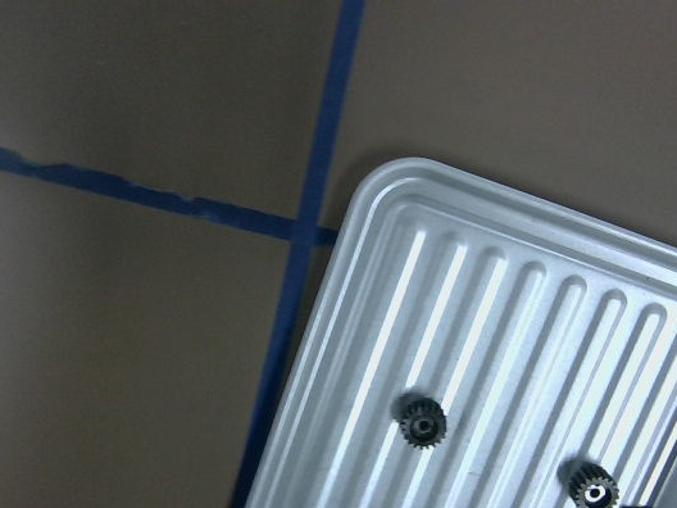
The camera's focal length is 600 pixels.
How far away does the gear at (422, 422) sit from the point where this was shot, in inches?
11.2 in
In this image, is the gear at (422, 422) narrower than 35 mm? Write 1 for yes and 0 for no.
1
